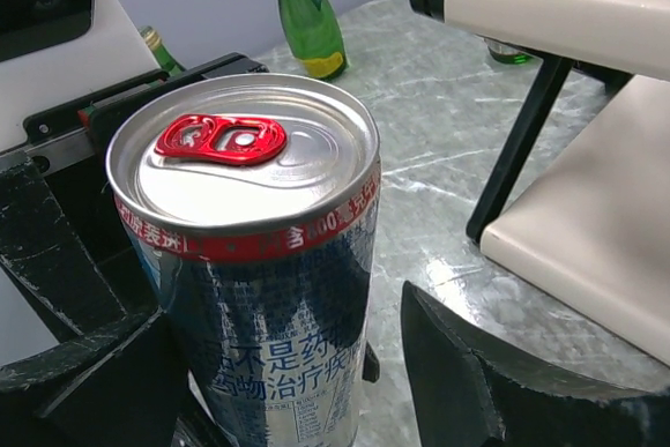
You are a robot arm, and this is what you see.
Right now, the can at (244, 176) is 7.5 centimetres from the gripper tips.
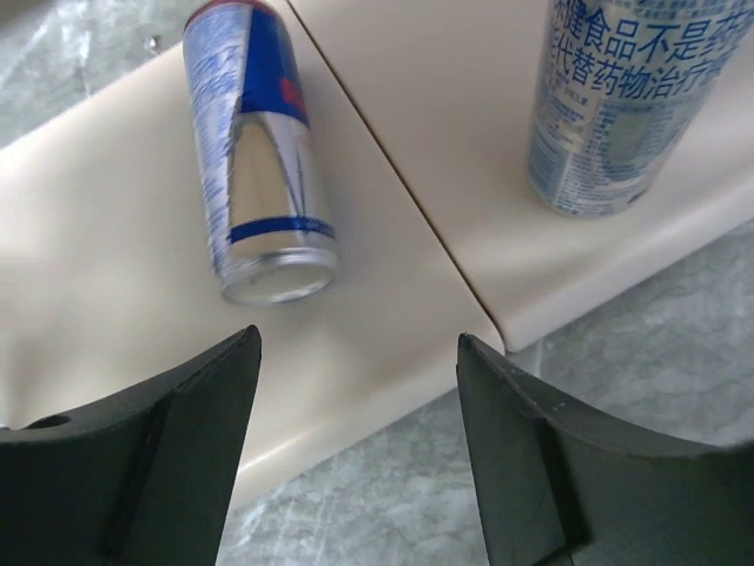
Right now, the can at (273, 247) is 4.6 centimetres from the gripper tips.
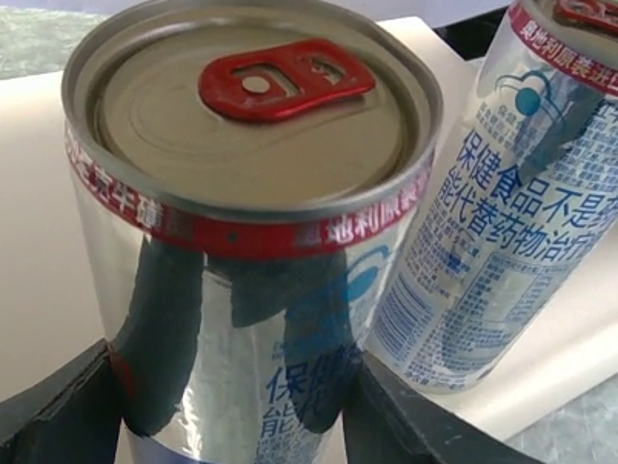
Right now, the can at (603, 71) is 10.4 centimetres from the gripper tips.
